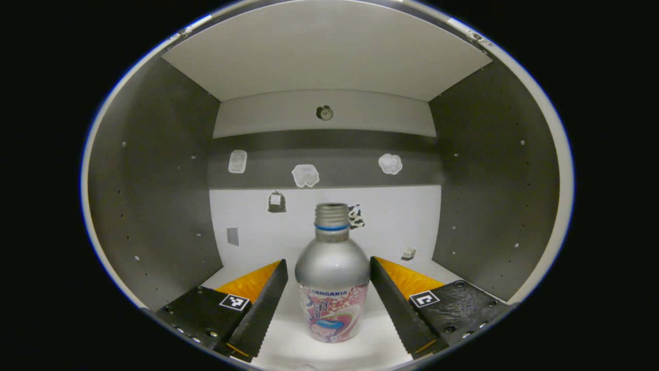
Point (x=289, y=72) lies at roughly 21.1 centimetres from the camera.
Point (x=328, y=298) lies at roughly 10.5 centimetres from the camera.
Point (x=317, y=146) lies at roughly 27.5 centimetres from the camera.
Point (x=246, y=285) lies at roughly 9.3 centimetres from the camera.
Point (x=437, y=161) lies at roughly 29.0 centimetres from the camera.
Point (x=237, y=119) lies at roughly 26.4 centimetres from the camera.
